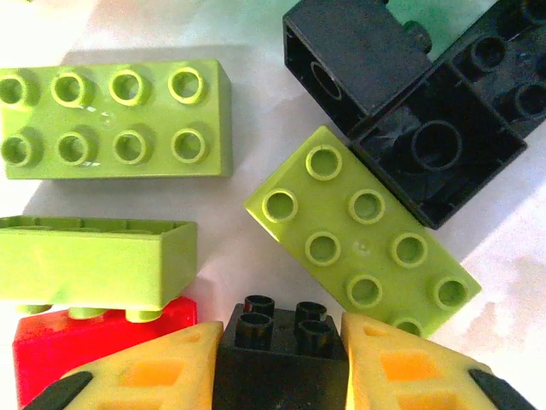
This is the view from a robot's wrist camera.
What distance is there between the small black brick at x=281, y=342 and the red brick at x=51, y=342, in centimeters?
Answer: 5.9
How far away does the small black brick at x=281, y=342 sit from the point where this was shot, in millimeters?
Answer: 81
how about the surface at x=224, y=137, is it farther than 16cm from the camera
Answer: no
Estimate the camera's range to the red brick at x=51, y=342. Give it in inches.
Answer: 3.4
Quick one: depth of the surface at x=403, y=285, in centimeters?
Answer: 9.0
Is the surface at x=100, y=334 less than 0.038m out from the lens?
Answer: no
